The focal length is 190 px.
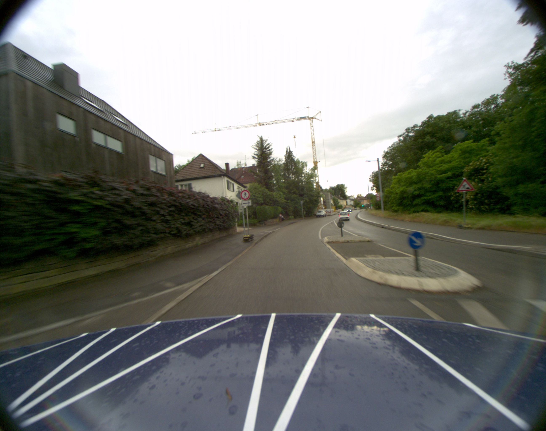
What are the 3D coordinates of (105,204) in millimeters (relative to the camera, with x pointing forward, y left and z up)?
(5041, 4443, 354)

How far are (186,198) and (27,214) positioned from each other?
5725mm

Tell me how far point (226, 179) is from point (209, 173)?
2520mm

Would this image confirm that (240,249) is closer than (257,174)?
Yes

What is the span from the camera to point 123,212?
547 centimetres

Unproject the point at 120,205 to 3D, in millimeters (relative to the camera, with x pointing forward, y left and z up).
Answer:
(5427, 4338, 355)

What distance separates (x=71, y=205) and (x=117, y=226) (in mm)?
1129

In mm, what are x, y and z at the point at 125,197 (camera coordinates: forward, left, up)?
(5574, 4327, 588)

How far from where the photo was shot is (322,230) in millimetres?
18034

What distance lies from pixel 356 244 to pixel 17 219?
35.9ft

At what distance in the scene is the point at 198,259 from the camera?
7.37m

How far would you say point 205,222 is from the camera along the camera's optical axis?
1029cm

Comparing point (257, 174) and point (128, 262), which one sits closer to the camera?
point (128, 262)

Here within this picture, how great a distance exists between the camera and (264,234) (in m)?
15.3

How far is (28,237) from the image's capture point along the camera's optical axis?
3.94 meters

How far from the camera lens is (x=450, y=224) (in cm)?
1321

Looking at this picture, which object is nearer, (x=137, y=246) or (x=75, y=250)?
(x=75, y=250)

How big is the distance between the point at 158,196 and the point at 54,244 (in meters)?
3.70

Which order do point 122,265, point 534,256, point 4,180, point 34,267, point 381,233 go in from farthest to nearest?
1. point 381,233
2. point 534,256
3. point 122,265
4. point 34,267
5. point 4,180

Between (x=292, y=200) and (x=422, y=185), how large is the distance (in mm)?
25285

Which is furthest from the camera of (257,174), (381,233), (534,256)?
(257,174)

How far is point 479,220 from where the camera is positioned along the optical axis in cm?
1333

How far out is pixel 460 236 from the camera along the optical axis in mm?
10240
